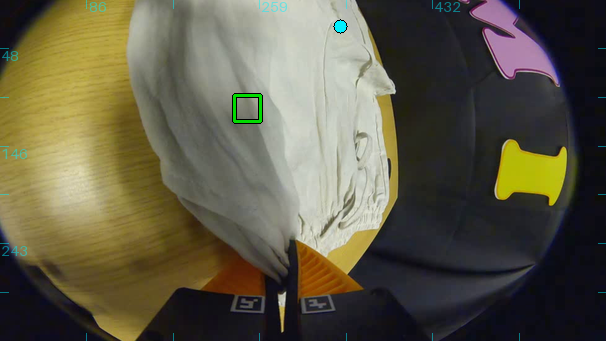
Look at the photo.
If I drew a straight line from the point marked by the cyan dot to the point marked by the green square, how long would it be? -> 18cm
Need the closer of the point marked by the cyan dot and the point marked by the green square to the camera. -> The point marked by the green square
